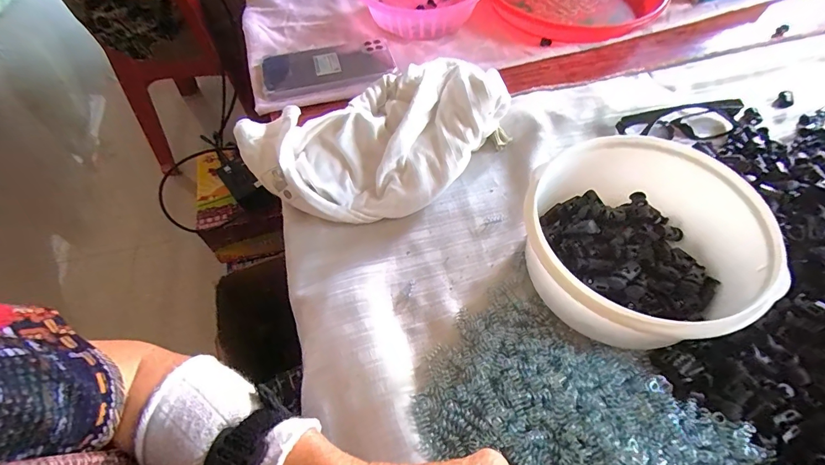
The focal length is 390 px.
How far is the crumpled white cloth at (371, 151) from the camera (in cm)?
39.4
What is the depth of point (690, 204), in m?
0.27
